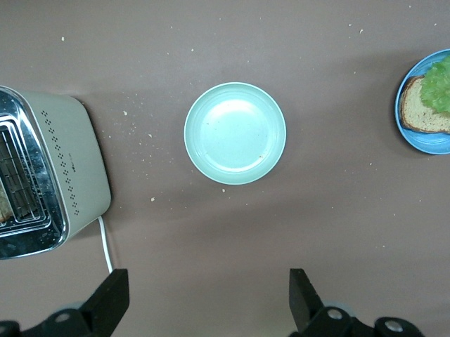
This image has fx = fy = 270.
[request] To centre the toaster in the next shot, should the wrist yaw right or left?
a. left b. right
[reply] a
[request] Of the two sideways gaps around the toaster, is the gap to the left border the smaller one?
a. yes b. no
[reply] a
